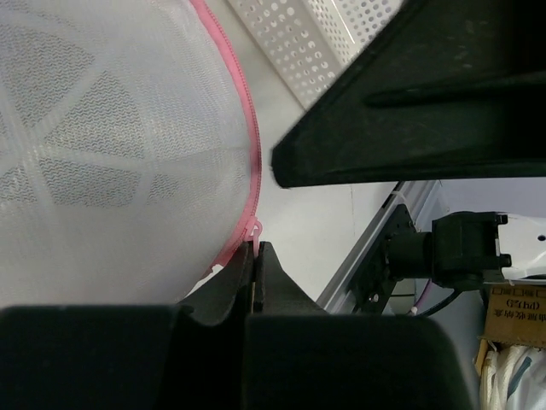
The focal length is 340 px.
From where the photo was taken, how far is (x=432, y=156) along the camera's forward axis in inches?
3.70

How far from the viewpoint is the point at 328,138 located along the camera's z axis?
9.9 centimetres

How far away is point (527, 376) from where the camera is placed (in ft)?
2.07

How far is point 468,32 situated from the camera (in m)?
0.09

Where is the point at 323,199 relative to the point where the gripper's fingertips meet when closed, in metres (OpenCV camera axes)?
(0.069, -0.027, 0.258)

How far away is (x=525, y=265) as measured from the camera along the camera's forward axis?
1.092ft

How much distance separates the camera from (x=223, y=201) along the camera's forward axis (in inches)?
4.91

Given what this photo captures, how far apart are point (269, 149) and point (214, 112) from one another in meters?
0.23

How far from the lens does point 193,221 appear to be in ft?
0.40

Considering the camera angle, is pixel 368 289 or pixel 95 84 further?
pixel 368 289

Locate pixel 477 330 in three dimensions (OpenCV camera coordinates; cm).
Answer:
(44.2, 26.6, 71.0)

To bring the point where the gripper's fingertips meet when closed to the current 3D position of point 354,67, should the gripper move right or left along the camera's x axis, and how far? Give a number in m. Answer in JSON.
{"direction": "right", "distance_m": 0.030}

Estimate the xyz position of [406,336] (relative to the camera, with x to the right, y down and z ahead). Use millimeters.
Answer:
(13, 12, 32)

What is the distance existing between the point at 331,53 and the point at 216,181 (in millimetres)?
244

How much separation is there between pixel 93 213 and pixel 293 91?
31.5cm

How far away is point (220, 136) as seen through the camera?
4.77 inches

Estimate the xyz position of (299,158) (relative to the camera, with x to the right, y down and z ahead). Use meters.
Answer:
(0.008, -0.015, 0.101)

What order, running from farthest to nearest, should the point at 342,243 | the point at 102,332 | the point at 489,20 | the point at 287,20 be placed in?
1. the point at 342,243
2. the point at 287,20
3. the point at 489,20
4. the point at 102,332

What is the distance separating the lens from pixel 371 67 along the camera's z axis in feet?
0.31

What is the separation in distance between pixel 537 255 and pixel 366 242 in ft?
0.61

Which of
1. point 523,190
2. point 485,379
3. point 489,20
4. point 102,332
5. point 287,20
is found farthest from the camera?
point 485,379

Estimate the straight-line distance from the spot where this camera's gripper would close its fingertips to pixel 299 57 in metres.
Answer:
0.26

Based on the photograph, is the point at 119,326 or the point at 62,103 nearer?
the point at 119,326

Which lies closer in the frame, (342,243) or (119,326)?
(119,326)

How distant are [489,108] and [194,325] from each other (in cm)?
9.3

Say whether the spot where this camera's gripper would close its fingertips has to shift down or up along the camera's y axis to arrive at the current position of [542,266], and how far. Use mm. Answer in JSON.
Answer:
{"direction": "down", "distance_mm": 42}

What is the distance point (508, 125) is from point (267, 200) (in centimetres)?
26.1
